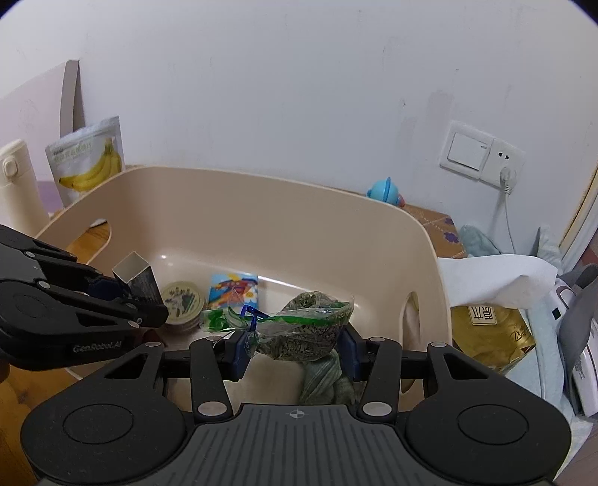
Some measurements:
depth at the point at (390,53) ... 0.32 m.
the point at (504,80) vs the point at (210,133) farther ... The point at (210,133).
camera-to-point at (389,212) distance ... 0.22 m.
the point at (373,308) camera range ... 0.26 m.
